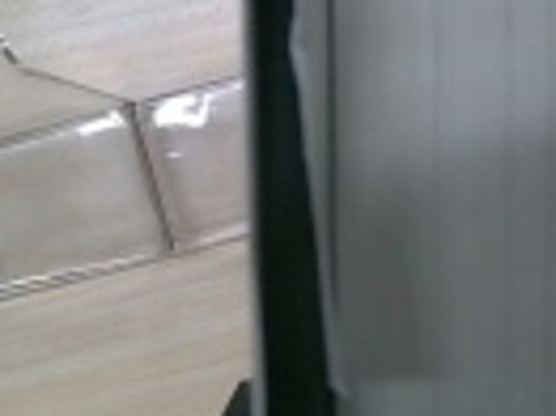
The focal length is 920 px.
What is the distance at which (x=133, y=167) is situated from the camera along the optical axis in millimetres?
287

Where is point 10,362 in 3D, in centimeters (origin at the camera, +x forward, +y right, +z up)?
(29.6, -7.8, -4.7)

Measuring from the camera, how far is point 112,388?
0.29 meters

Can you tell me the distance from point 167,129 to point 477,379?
23.1 cm

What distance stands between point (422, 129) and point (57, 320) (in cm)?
24.7

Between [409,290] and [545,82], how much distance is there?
0.64 inches

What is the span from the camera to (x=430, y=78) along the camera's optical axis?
2.36 inches

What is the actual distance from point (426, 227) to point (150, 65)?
9.15 inches

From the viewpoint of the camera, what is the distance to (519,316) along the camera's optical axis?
5.9 centimetres

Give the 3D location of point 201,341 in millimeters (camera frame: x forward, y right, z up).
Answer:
(287, -22, -41)

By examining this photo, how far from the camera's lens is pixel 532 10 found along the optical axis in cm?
5.8

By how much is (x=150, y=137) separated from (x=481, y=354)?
23.3cm

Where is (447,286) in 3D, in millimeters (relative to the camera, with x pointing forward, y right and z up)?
(60, 11, -5)

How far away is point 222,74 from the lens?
0.28 m

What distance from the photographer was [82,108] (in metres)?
0.29

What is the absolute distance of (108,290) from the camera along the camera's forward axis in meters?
0.29

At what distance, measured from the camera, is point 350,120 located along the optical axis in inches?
2.41
